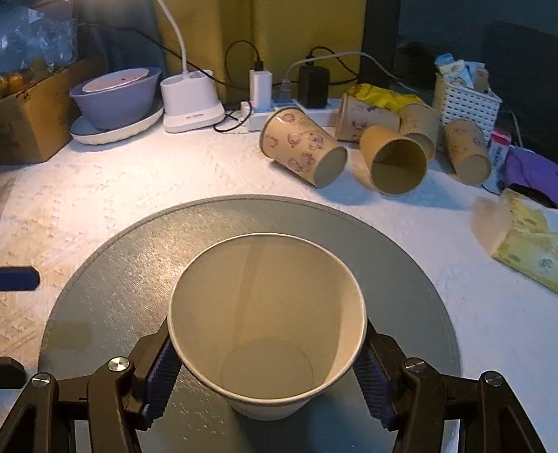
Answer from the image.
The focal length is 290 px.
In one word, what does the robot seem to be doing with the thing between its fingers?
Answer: Grasping
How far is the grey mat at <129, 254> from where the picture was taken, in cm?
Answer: That's 22.9 centimetres.
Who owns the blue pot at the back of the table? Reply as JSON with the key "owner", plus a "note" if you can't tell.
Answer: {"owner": null, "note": "can't tell from the photo"}
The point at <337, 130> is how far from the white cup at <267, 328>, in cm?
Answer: I get 31.5 centimetres.
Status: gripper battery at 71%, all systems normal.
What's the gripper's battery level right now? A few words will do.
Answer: It's at 71%.
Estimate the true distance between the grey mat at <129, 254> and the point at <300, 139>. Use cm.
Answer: The distance is about 20.0 centimetres.
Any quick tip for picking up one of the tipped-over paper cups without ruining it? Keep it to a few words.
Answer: Grip gently; avoid crushing it.
